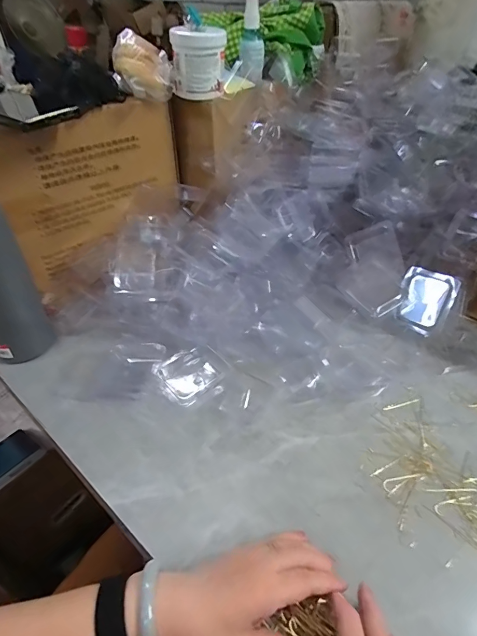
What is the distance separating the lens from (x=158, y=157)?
2.001 ft

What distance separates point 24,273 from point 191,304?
217 millimetres

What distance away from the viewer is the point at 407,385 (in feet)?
1.664

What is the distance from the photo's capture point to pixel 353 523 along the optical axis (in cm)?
37.4

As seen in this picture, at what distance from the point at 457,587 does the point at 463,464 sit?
12.8 cm

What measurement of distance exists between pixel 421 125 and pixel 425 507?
0.615 meters

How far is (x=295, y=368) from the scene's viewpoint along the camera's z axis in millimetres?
512

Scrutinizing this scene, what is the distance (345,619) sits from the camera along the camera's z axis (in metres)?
0.275

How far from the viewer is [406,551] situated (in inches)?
14.03

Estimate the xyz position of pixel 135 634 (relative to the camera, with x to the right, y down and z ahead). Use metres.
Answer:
(-0.074, 0.228, 0.273)

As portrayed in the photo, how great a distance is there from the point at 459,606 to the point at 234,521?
0.205 meters

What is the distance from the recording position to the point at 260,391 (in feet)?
1.604

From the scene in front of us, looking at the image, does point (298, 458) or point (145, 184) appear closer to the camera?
point (298, 458)

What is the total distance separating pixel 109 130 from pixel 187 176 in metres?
0.143

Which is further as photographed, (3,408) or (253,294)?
(3,408)

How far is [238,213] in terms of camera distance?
563 mm

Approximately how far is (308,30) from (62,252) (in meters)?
0.539

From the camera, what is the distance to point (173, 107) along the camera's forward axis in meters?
0.578

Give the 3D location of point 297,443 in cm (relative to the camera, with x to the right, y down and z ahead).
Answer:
(6.8, 14.6, 44.0)

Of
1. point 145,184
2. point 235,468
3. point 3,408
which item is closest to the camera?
point 235,468

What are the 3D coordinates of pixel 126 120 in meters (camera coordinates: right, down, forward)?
(-0.163, -0.286, 0.549)

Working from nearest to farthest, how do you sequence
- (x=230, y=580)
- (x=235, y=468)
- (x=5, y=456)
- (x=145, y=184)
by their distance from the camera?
(x=230, y=580), (x=235, y=468), (x=145, y=184), (x=5, y=456)

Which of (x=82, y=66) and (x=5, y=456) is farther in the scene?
(x=5, y=456)
